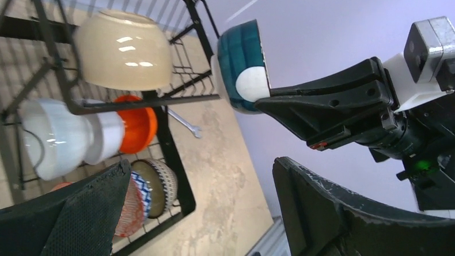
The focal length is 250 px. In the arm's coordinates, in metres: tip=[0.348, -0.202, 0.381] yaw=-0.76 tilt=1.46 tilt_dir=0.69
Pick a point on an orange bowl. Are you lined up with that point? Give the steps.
Orange bowl: pixel (139, 120)
Where the gripper would land, going straight down: (23, 230)
Gap right in the picture ≈ 0.096 m
Gap up in the picture ≈ 0.196 m
Picture right, in the arm's axes = (cos(yaw), sin(yaw)) = (cos(-0.76), sin(-0.76)) = (0.725, -0.689)
Picture up, in the arm's axes = (-sin(yaw), cos(yaw)) = (0.689, 0.725)
Move = gap right * picture right + gap up * picture up = 0.096 * (0.725, -0.689) + 0.196 * (0.689, 0.725) = (0.205, 0.076) m
Goal = tip + move = (0.348, -0.202) + (0.205, 0.076) = (0.553, -0.126) m
Distance to move = sqrt(0.205^2 + 0.076^2) = 0.219 m
Lined up (within 0.02 m)? 0.219 >= 0.02, so no
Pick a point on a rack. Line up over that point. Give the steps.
Rack: pixel (27, 68)
Where the gripper would land, going straight down: (23, 230)
Gap right in the picture ≈ -0.090 m
Gap up in the picture ≈ 0.251 m
Picture right, in the arm's axes = (cos(yaw), sin(yaw)) = (cos(-0.76), sin(-0.76)) = (0.725, -0.689)
Picture up, in the arm's axes = (-sin(yaw), cos(yaw)) = (0.689, 0.725)
Move = gap right * picture right + gap up * picture up = -0.090 * (0.725, -0.689) + 0.251 * (0.689, 0.725) = (0.108, 0.244) m
Goal = tip + move = (0.348, -0.202) + (0.108, 0.244) = (0.456, 0.042) m
Distance to move = sqrt(0.108^2 + 0.244^2) = 0.267 m
Lined up to begin with (within 0.02 m)? 0.267 >= 0.02, so no
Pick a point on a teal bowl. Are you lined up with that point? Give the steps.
Teal bowl: pixel (238, 65)
Where the gripper would land, going straight down: (23, 230)
Gap right in the picture ≈ 0.056 m
Gap up in the picture ≈ 0.131 m
Picture right, in the arm's axes = (cos(yaw), sin(yaw)) = (cos(-0.76), sin(-0.76)) = (0.725, -0.689)
Picture up, in the arm's axes = (-sin(yaw), cos(yaw)) = (0.689, 0.725)
Move = gap right * picture right + gap up * picture up = 0.056 * (0.725, -0.689) + 0.131 * (0.689, 0.725) = (0.131, 0.056) m
Goal = tip + move = (0.348, -0.202) + (0.131, 0.056) = (0.479, -0.146) m
Distance to move = sqrt(0.131^2 + 0.056^2) = 0.142 m
Lined up (within 0.02 m)? 0.142 >= 0.02, so no
